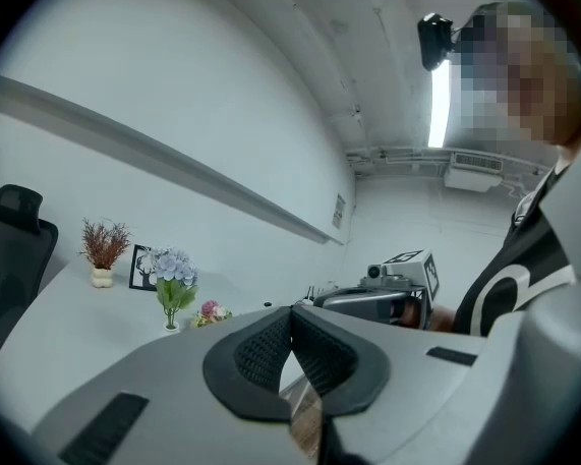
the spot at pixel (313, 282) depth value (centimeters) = 244
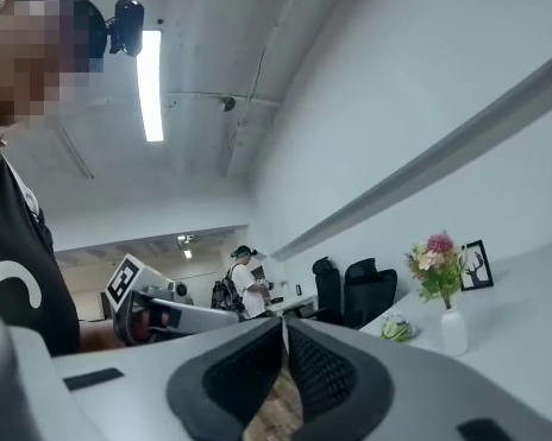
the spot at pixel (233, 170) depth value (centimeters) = 327
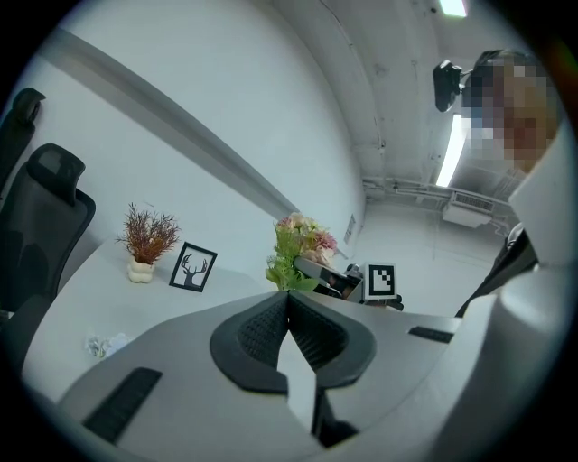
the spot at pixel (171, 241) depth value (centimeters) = 44
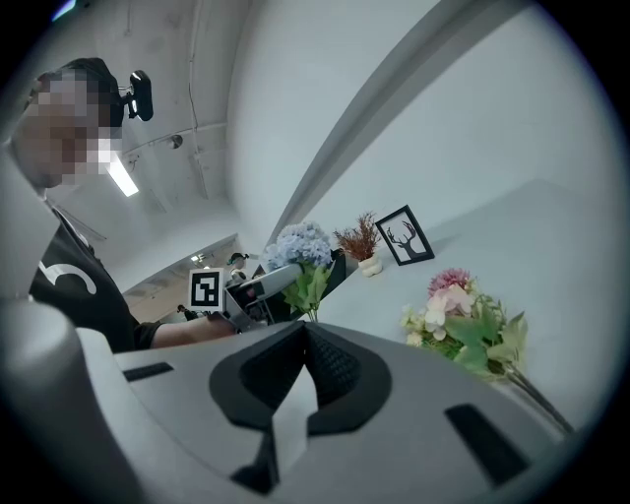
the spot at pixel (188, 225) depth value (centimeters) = 244
